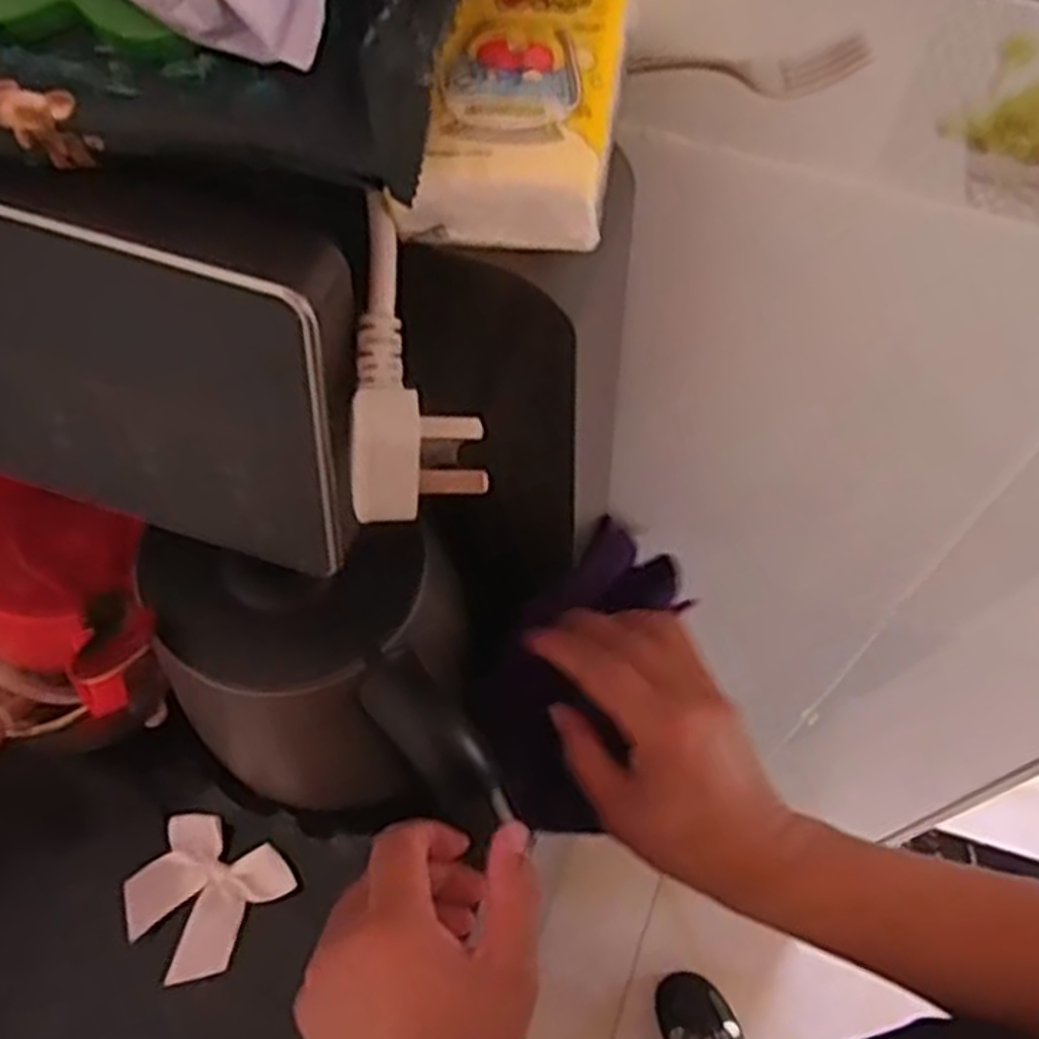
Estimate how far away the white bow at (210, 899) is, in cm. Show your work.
Edge pixels: (279, 851), (164, 984)
Real span ≈ 8.8 cm
Apparent span = √((279 - 164)² + (984 - 851)²) = 176 px
Focal length ≈ 1020 px
Depth = focal length × real span / apparent span = 1020 × 8.8 / 176 = 51.0 cm
